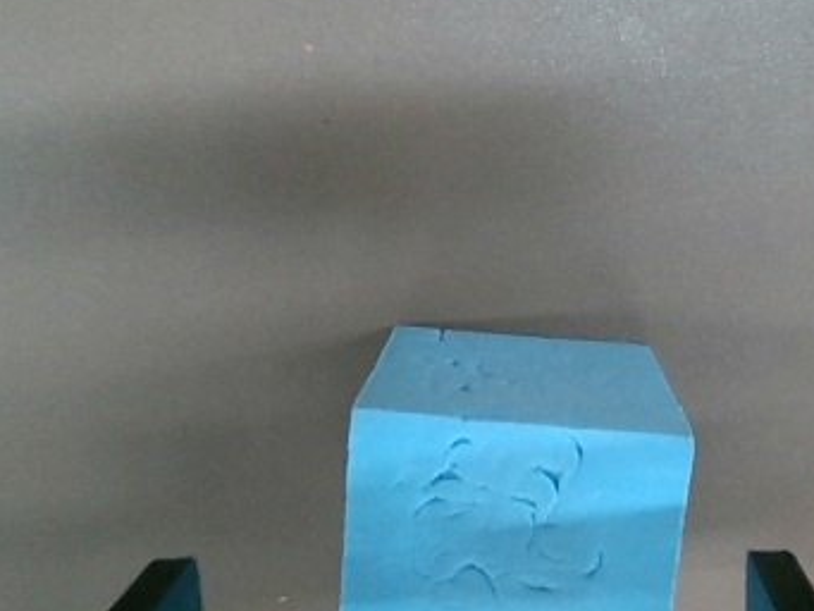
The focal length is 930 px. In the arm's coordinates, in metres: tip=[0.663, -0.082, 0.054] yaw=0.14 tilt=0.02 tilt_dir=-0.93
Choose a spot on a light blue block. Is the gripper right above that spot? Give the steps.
Light blue block: pixel (521, 464)
Where the gripper would land: (475, 567)
Error right in the image ≈ 0.009 m
Error up in the image ≈ 0.019 m
Image right, in the arm's axes = (cos(yaw), sin(yaw)) = (cos(0.14), sin(0.14)) = (0.990, 0.140)
Image up, in the arm's axes = (-sin(yaw), cos(yaw)) = (-0.140, 0.990)
Move = error right × image right + error up × image up = 0.009 × (0.990, 0.140) + 0.019 × (-0.140, 0.990) = (0.006, 0.020) m
Target = tip + move = (0.663, -0.082) + (0.006, 0.020) = (0.669, -0.062) m
Length of the move = √(0.006² + 0.020²) = 0.021 m
Lined up (within 0.02 m)? 0.021 ≥ 0.02, so no
